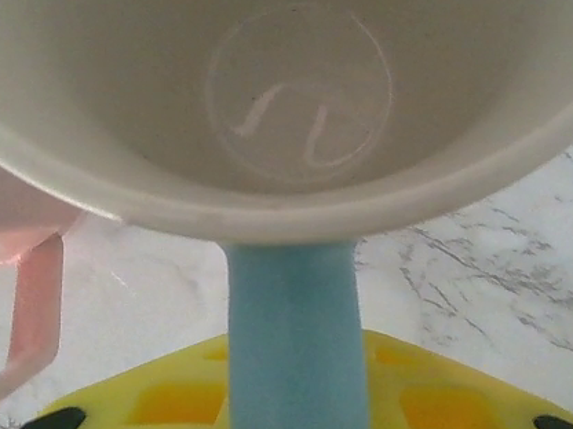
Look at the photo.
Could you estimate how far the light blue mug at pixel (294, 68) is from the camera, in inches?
5 inches

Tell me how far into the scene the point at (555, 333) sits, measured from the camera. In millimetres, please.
186 millimetres

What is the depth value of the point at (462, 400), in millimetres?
70 millimetres

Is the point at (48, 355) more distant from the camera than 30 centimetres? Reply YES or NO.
NO

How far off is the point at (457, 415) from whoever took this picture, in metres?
0.07 metres

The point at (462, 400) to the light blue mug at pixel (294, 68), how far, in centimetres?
9 centimetres

